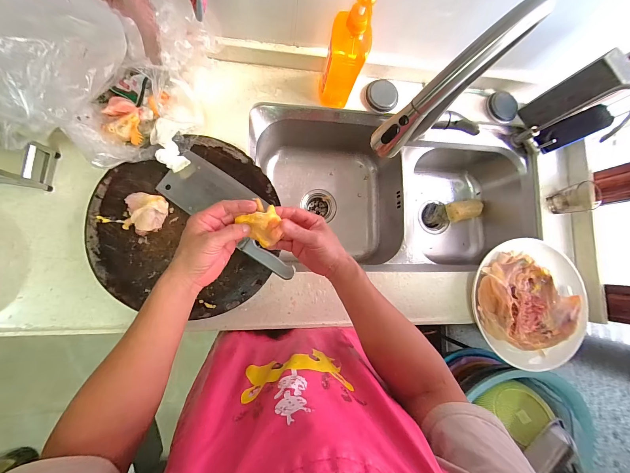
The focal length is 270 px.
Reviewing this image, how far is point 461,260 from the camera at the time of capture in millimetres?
857

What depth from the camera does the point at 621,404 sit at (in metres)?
0.644

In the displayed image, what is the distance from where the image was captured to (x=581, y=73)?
1.998 feet

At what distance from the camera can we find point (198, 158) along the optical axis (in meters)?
0.555

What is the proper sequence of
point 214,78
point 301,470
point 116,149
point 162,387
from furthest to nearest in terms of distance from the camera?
point 214,78 → point 116,149 → point 162,387 → point 301,470

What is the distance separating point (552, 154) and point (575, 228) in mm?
212

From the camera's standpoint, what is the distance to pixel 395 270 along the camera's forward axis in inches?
26.62

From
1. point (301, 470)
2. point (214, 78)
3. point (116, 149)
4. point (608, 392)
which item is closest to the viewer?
point (301, 470)

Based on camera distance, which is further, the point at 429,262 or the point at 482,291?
the point at 429,262

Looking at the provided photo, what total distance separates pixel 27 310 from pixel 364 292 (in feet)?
2.127

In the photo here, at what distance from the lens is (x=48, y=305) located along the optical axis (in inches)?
21.05

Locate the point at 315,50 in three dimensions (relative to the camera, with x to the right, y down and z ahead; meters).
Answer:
(0.001, -0.404, 0.594)

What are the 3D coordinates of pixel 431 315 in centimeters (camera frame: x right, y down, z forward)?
(27.5, 18.5, 64.3)

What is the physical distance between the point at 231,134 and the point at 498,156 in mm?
741

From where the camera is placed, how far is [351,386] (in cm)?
35.2

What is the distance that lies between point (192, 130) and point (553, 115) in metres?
0.838

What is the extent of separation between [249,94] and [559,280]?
87.7cm

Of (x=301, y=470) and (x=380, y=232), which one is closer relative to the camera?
(x=301, y=470)

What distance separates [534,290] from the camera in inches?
25.24

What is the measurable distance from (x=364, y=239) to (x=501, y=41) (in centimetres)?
58.5

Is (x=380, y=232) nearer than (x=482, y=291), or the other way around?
(x=482, y=291)

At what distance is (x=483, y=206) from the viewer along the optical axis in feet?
2.819

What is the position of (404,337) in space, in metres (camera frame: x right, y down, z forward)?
(0.129, 0.146, 0.395)
